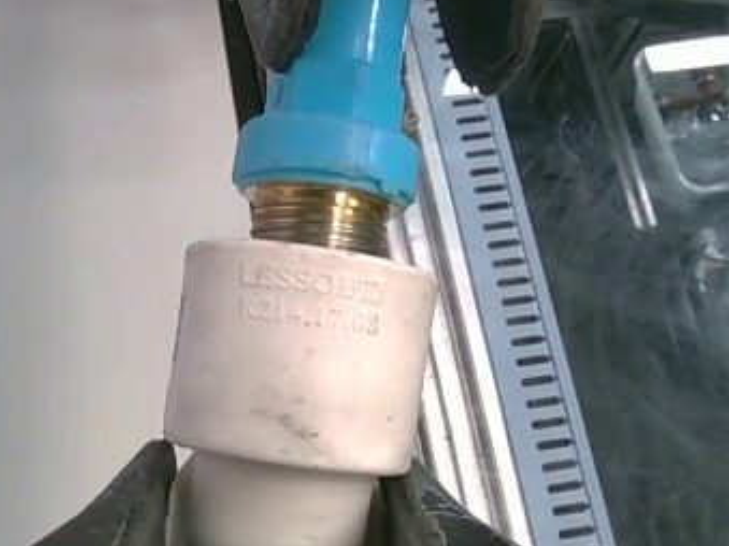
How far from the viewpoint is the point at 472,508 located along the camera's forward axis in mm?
408

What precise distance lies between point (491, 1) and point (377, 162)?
0.03 meters

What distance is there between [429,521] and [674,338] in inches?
15.17

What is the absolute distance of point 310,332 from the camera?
0.11 metres

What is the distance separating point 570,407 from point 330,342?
0.35 metres

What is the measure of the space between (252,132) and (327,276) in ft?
0.08

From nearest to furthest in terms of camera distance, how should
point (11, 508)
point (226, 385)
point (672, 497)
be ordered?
point (226, 385)
point (11, 508)
point (672, 497)

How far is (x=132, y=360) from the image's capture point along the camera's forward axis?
42.0 centimetres

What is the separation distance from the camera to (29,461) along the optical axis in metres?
0.39

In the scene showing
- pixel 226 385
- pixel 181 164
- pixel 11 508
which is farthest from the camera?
pixel 181 164

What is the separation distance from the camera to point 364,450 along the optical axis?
0.369ft

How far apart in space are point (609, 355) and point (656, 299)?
44 mm

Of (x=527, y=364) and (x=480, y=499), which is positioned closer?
(x=480, y=499)

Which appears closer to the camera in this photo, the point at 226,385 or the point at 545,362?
the point at 226,385

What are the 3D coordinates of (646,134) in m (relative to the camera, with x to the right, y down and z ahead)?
(0.160, -0.078, 0.506)

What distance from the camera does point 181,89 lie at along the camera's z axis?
0.49 metres

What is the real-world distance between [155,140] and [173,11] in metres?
0.09

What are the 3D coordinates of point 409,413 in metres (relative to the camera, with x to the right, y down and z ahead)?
(0.006, 0.020, 0.121)

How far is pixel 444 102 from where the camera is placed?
498 mm

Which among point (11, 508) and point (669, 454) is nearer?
point (11, 508)

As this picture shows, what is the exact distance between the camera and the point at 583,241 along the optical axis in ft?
1.55

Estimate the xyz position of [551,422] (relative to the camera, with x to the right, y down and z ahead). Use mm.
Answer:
(95, 77, 430)

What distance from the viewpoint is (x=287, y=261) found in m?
0.11
